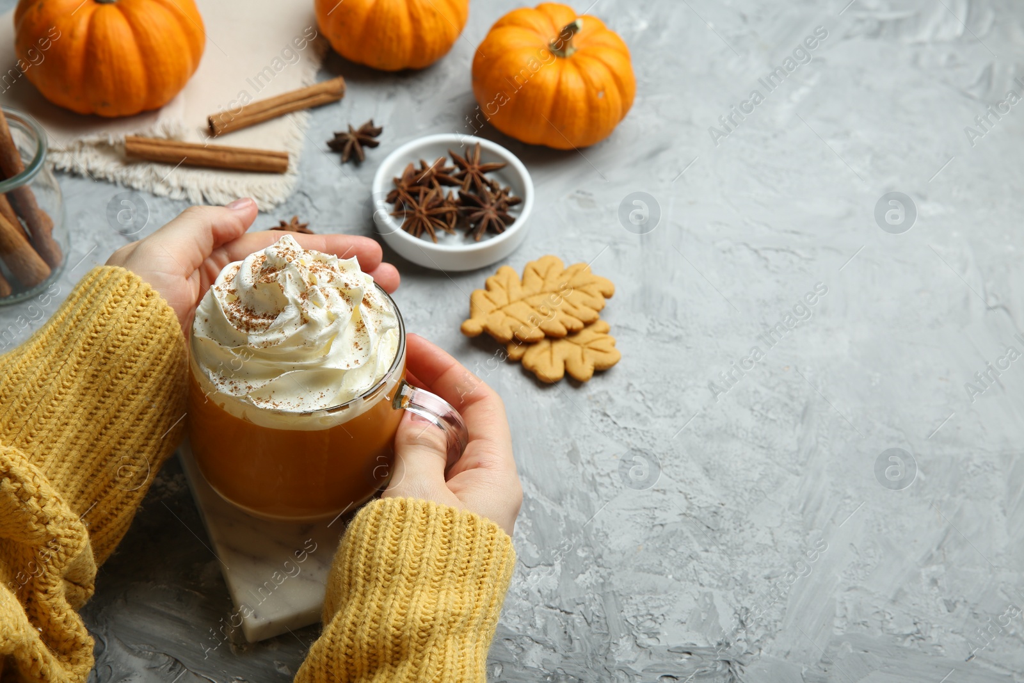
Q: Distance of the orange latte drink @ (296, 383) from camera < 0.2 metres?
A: No
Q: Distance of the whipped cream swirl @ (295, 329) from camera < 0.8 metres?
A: Yes
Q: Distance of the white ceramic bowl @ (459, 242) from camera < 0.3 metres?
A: No
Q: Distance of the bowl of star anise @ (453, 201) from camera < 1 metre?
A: Yes
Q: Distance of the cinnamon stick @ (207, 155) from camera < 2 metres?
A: Yes
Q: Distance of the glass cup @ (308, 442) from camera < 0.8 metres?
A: Yes
